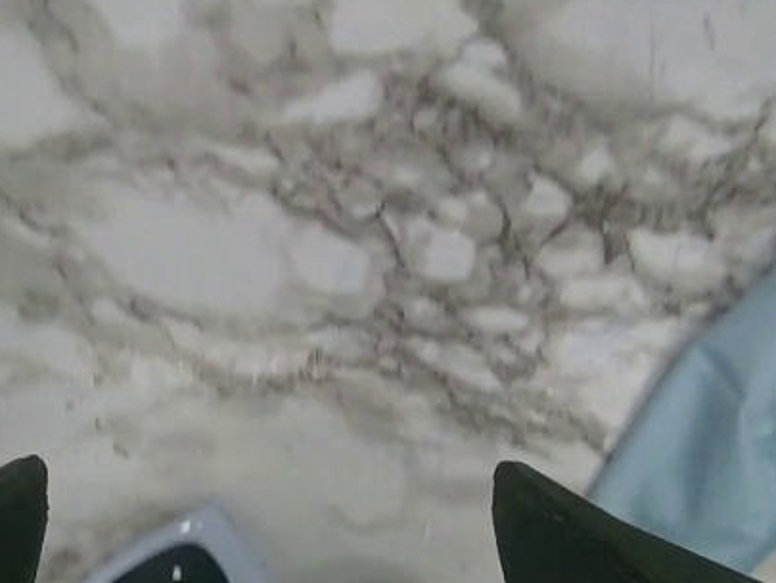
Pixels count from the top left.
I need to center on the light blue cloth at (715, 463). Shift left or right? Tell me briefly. Confirmed: right.
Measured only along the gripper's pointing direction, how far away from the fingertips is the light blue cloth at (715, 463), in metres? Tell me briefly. The light blue cloth at (715, 463) is 0.070 meters ahead.
